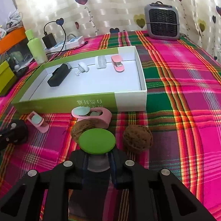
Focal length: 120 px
Between the green-sided tray box at column 98, row 102 and the fan heater at column 162, row 21, the lens is nearest to the green-sided tray box.
The scene depth at the point at column 64, row 112 is 17.2cm.
The range from the camera to the point at column 132, row 60 is 24.1cm.
Looking through the camera, the point at column 93, row 103 is about 14.8cm away.
